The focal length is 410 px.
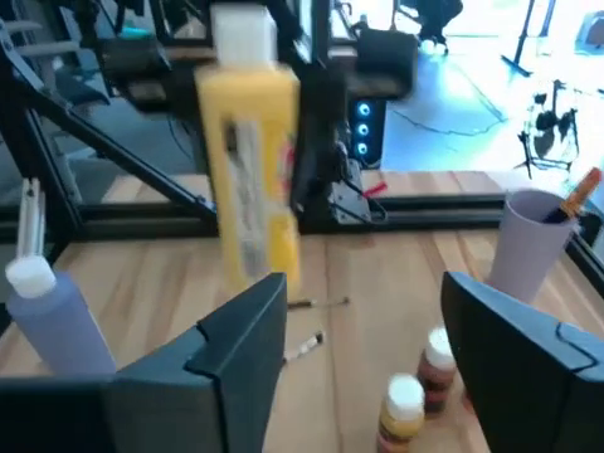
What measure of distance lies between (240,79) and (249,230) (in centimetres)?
7.8

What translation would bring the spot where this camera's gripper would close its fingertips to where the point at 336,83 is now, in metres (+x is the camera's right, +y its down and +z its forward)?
(0.000, -0.097, 0.119)

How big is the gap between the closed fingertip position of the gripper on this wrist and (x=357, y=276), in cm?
44.2

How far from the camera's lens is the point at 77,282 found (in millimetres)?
559

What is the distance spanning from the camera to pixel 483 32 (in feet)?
13.319

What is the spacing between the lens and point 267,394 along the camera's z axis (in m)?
0.086

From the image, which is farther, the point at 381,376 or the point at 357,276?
the point at 357,276

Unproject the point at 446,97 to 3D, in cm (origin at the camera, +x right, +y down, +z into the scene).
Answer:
(122.8, -109.7, 336.1)

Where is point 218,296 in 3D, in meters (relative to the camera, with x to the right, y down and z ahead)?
(-0.104, 0.088, 0.527)

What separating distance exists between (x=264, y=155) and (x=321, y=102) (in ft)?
0.178

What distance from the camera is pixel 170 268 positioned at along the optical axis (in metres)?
0.573

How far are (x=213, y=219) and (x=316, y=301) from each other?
0.204 metres

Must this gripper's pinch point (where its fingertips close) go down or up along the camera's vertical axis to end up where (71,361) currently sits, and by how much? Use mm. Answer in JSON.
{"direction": "down", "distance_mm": 101}

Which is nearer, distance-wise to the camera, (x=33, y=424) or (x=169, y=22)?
(x=33, y=424)

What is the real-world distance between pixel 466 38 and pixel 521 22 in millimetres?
555

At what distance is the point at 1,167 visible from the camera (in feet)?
8.763

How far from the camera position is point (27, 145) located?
0.536 metres

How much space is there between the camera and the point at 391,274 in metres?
0.541

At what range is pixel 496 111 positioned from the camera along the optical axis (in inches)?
121.05

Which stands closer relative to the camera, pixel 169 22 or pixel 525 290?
pixel 525 290

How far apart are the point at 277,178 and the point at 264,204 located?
0.052ft

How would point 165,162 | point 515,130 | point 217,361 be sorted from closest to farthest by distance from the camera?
1. point 217,361
2. point 165,162
3. point 515,130

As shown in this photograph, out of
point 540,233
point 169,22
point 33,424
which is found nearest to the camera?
point 33,424

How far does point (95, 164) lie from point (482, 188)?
2.273 metres

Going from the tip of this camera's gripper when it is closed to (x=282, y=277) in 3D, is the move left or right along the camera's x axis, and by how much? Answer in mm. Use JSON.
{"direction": "left", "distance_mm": 24}

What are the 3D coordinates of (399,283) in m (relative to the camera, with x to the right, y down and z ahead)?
(0.129, 0.075, 0.527)

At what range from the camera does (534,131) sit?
2.136 m
